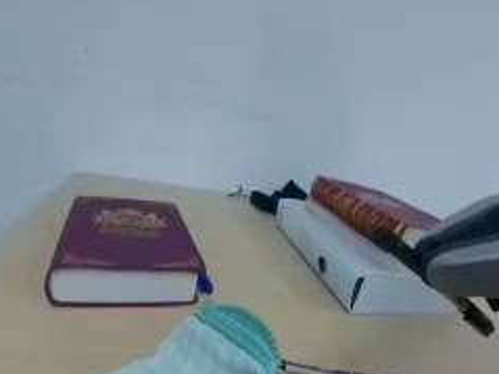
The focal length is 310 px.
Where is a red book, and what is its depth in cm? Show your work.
Position in the image: (122, 249)
Endpoints: (55, 250), (197, 250)
Size in pixels = 197 − 55 = 142 px
Real size ≈ 15.3 cm
Distance from the camera = focal length × real size ÷ size in pixels = 310 × 15.3 ÷ 142 = 33.4 cm
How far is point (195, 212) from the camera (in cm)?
63.5
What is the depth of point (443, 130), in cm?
94.1
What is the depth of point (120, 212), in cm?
41.8
